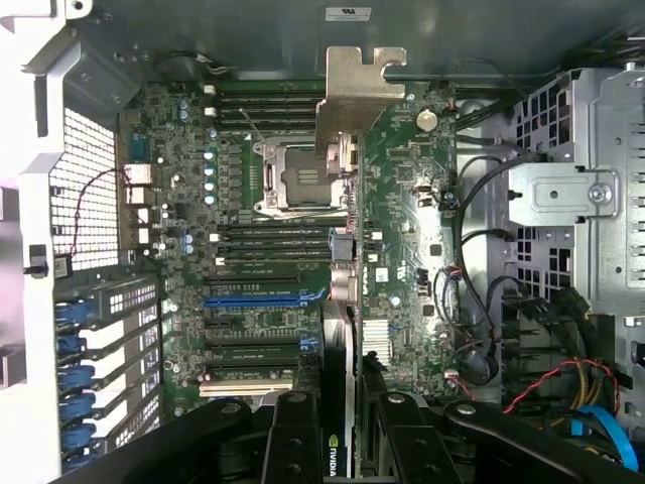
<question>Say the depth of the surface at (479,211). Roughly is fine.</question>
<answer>I'd estimate 0.39m.</answer>
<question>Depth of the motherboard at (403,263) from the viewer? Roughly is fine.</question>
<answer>It's 0.38m away.</answer>
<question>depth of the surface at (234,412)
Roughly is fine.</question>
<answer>About 0.10m from the camera.</answer>
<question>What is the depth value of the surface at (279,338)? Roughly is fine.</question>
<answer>I'd say 0.38m.</answer>
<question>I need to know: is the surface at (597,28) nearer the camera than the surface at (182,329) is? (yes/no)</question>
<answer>Yes.</answer>
